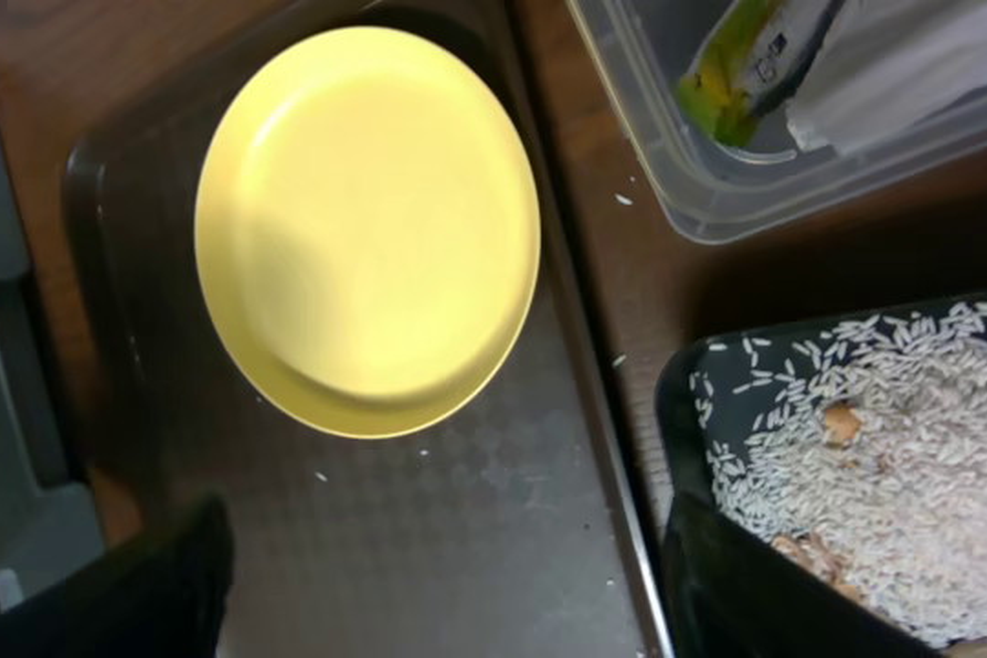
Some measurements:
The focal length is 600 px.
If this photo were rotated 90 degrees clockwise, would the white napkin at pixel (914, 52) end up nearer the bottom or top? bottom
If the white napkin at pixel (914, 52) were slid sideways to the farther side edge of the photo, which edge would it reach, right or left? left
